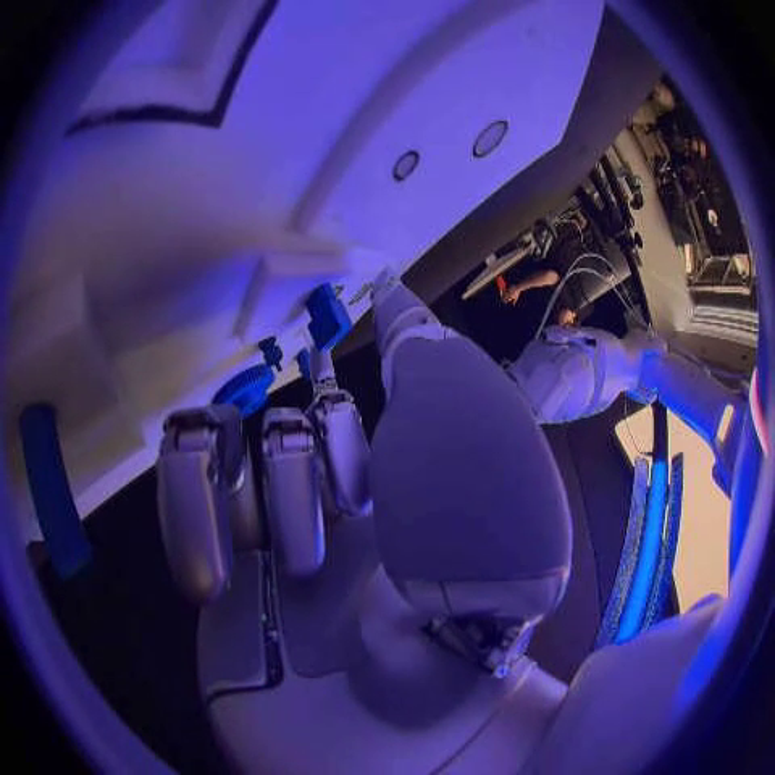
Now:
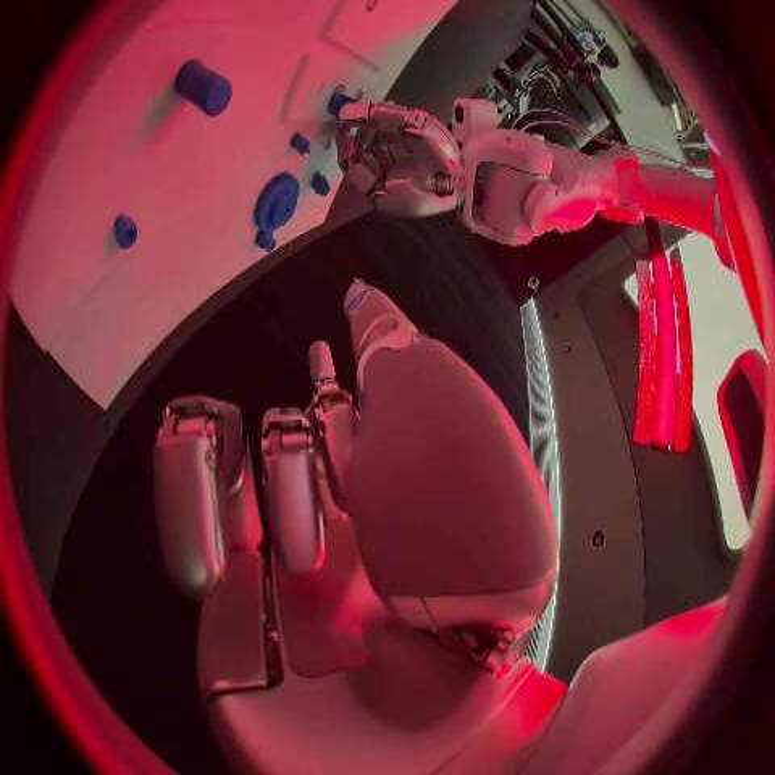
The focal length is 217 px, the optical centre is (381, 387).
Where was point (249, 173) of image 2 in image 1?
[197, 386]
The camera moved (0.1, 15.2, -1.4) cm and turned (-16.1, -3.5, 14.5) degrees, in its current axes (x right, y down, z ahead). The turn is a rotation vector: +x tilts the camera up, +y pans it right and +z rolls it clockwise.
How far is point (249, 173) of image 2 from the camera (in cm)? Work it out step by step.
Same point in image 1: (197, 386)
Lens distortion: too large to triangulate
Depth by eye ~ 13.7 cm
